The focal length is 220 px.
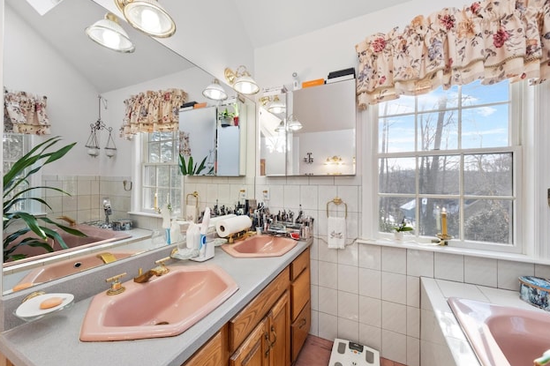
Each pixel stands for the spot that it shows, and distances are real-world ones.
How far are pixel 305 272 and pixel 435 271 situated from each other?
35.8 inches

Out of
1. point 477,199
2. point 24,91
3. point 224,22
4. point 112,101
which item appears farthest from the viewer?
point 224,22

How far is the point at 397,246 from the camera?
5.29 feet

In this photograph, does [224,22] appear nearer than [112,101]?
No

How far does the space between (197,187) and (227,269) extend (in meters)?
0.67

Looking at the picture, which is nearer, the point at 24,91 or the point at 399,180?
the point at 24,91

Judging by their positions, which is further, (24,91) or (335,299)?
(335,299)

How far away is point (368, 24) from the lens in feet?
5.62

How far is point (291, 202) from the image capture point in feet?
6.52

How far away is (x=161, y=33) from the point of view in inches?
46.5

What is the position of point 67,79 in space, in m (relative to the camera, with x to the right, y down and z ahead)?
(-0.87, -0.43, 0.94)

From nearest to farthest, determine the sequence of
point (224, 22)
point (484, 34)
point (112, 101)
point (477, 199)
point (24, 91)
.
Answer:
point (24, 91)
point (112, 101)
point (484, 34)
point (477, 199)
point (224, 22)

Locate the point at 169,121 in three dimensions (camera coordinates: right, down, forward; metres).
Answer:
(-0.63, -0.37, 1.35)

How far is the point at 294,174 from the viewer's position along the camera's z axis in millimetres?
1905

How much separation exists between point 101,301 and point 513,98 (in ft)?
8.26

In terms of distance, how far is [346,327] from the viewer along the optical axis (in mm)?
1812

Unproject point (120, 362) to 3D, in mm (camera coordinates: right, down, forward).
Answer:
(-401, 466, 589)

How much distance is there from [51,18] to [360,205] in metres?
1.97

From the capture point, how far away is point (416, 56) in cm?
144

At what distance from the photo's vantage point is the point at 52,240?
0.90 meters

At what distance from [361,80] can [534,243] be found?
1.51 m

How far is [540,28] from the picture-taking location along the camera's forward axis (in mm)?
1208

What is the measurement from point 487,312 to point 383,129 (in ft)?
4.23
